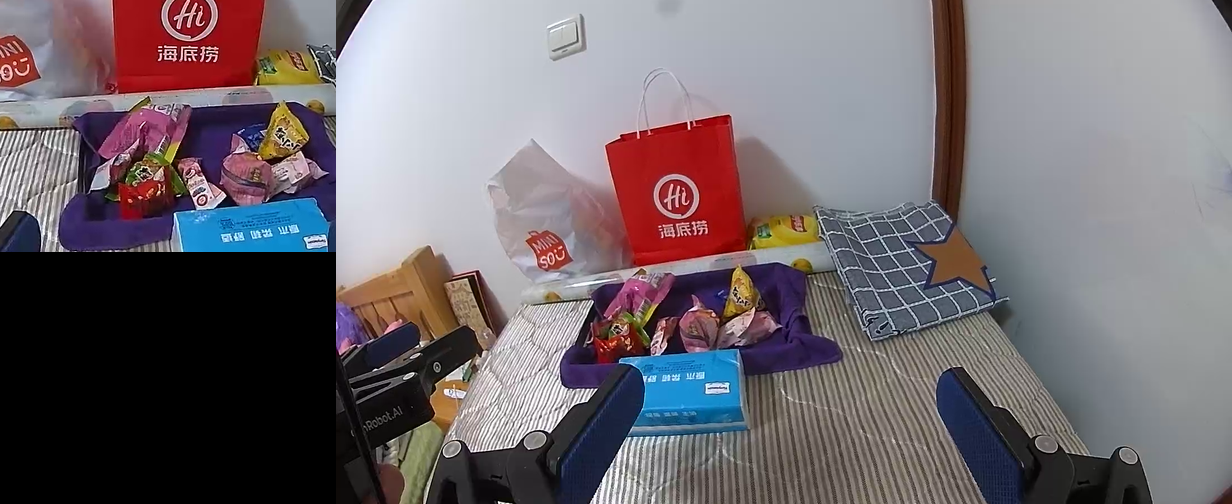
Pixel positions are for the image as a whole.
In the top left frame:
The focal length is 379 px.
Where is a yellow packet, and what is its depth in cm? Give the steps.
Location: (281, 137)
Endpoints: (268, 124), (293, 154)
Size in the image = √((293 - 268)² + (154 - 124)²) = 39 px
Actual size ≈ 5.2 cm
Depth = focal length × actual size / size in the image = 379 × 5.2 / 39 = 50.5 cm
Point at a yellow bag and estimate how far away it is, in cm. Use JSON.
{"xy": [286, 67], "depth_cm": 66.8}
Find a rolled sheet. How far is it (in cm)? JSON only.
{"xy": [19, 112], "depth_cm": 52.7}
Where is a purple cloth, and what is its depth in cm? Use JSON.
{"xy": [92, 232], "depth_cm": 36.8}
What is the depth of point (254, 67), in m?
0.653
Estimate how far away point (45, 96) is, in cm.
55.2
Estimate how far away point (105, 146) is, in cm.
49.2
